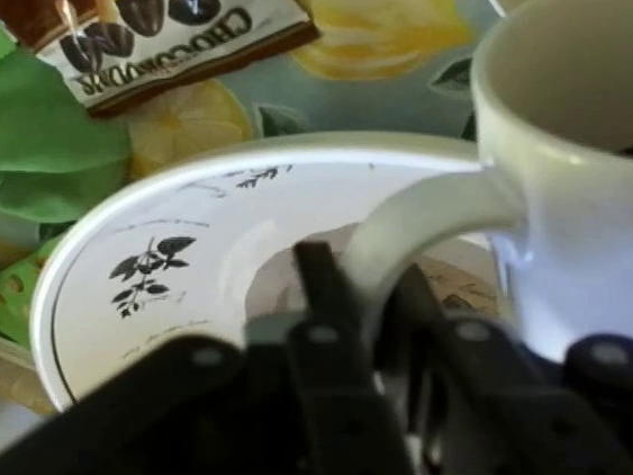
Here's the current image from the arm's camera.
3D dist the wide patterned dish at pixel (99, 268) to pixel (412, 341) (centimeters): 24.9
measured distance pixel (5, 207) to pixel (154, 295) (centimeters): 8.5
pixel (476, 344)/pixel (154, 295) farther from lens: pixel (154, 295)
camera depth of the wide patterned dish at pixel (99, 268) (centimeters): 36.2
